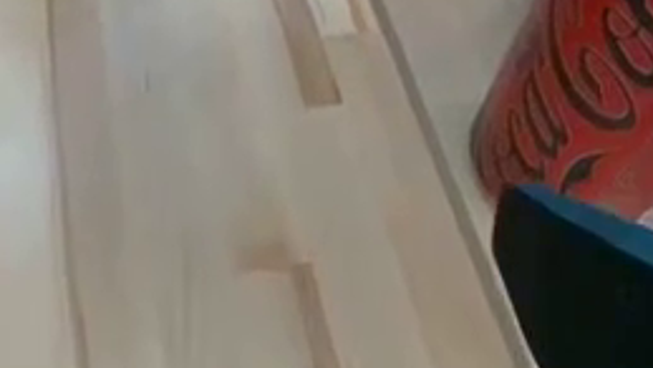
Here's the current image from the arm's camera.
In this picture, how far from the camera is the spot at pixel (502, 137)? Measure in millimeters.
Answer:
267 millimeters
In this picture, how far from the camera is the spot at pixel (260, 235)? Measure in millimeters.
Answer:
433 millimeters
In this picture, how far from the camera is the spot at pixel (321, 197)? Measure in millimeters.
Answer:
450 millimeters
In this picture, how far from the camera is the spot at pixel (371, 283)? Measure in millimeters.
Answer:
428 millimeters
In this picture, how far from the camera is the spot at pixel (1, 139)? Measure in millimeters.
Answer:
437 millimeters
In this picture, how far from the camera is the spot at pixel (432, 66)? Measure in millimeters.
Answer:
318 millimeters
